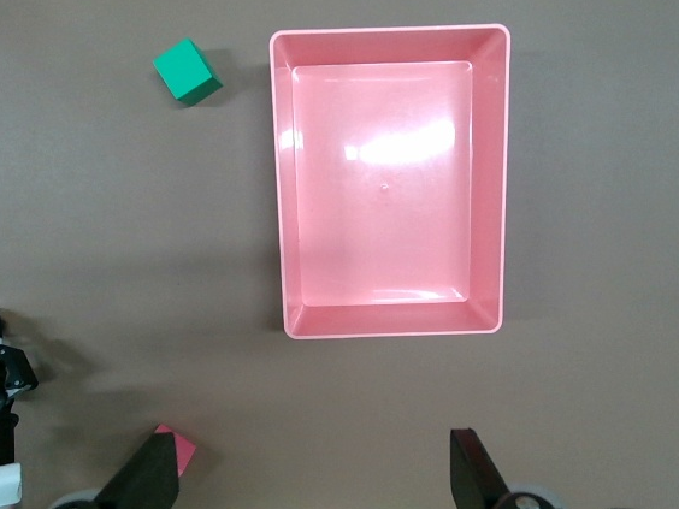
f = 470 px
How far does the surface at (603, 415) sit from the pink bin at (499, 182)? 15.0 in
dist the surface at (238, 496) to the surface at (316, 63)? 23.2 in
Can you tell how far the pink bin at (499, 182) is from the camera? 19.5 in
